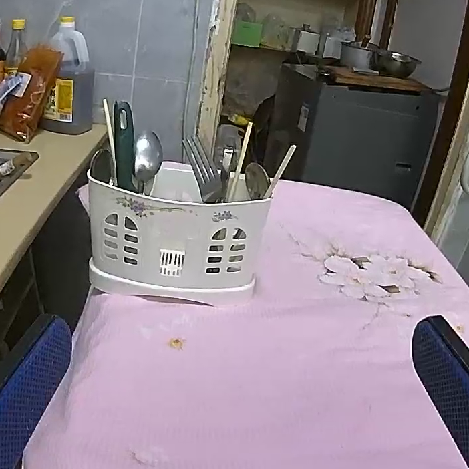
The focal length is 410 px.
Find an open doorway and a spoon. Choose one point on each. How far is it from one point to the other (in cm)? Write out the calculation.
Open doorway: pixel (349, 4), depth ~ 207.4 cm
Spoon: pixel (147, 154), depth ~ 43.3 cm
Offset across the image ~ 127.9 cm
Depth offset = 207.4 - 43.3 = 164.1 cm
Distance = sqrt(offset across the image**2 + depth offset**2) = sqrt(127.9**2 + 164.1**2) = 208.1 cm
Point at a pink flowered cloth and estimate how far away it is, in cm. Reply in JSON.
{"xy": [282, 405], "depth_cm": 32.4}
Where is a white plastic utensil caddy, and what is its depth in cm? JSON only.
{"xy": [176, 245], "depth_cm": 40.0}
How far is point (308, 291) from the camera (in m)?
0.490
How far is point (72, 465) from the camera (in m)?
0.232
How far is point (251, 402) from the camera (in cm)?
32.4
